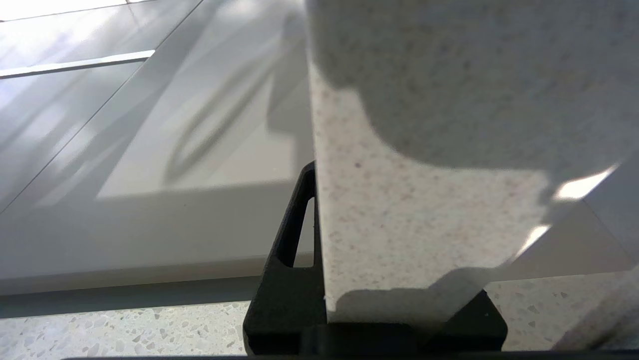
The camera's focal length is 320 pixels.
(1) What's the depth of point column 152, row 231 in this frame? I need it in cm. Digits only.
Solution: 22.5
